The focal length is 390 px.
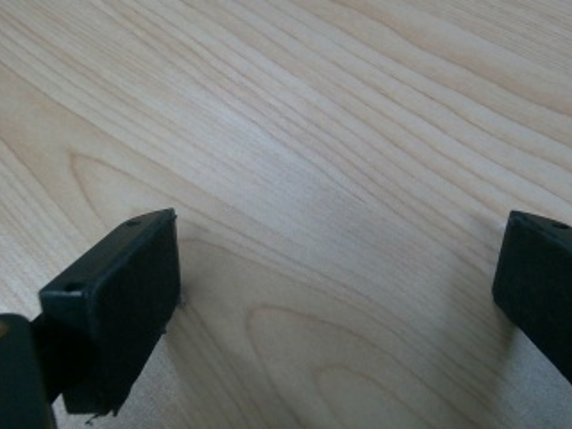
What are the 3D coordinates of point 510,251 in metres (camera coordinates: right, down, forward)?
(0.049, 0.008, 0.082)

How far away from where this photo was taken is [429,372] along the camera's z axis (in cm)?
9.0

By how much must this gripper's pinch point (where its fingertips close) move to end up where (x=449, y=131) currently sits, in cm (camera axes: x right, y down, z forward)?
(4.0, -3.5, 1.0)

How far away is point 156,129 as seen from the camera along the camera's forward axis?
0.126 meters

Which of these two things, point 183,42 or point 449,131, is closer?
point 449,131

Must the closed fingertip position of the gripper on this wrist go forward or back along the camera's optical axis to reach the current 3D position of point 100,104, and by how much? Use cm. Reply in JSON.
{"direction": "forward", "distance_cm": 2.0}

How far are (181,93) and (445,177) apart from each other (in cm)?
9.0

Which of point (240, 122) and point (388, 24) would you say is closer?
point (240, 122)

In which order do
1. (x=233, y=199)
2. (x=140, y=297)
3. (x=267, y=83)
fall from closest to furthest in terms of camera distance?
(x=140, y=297), (x=233, y=199), (x=267, y=83)

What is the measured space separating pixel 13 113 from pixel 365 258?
12.4 centimetres

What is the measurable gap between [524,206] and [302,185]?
0.210 ft

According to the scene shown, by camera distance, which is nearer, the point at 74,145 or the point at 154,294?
the point at 154,294

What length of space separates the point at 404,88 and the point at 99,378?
0.120m

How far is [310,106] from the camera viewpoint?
128 mm

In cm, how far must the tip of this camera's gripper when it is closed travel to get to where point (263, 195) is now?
2.3

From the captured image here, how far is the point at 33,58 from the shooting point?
0.143 metres

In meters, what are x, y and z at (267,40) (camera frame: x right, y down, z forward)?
(-0.007, -0.065, 0.144)

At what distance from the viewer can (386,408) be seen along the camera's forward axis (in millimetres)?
86

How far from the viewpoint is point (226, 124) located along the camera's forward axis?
12.6cm

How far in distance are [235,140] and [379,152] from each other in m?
0.045

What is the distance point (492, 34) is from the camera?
0.142 m

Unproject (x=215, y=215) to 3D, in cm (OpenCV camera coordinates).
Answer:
(-2.0, 0.0, 11.1)

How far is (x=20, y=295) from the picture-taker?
0.334 feet

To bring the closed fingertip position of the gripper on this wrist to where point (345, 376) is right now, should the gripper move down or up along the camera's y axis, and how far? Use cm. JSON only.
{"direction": "down", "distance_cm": 2.9}

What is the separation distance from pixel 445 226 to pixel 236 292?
60 mm

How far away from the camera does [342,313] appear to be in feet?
0.317

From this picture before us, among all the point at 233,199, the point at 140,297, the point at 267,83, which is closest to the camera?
the point at 140,297
